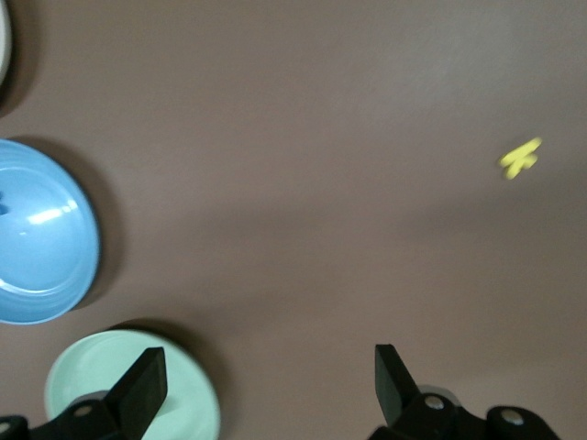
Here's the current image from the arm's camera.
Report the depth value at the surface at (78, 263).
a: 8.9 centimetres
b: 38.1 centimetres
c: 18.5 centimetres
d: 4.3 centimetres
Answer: b: 38.1 centimetres
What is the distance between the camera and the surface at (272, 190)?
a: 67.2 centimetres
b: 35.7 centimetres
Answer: b: 35.7 centimetres
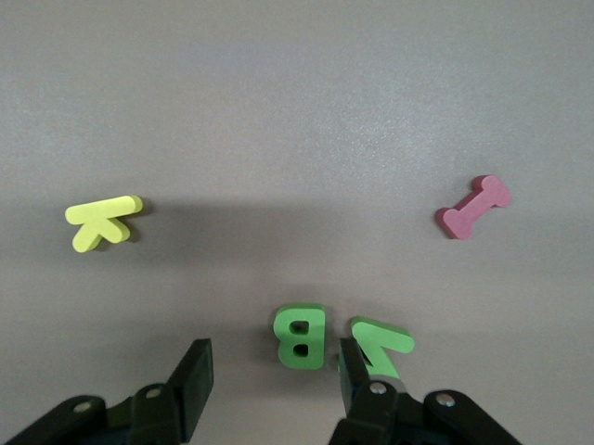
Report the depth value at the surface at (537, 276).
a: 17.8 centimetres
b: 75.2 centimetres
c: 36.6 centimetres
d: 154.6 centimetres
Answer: a: 17.8 centimetres
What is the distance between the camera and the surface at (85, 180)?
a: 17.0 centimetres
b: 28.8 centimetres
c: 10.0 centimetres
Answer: a: 17.0 centimetres
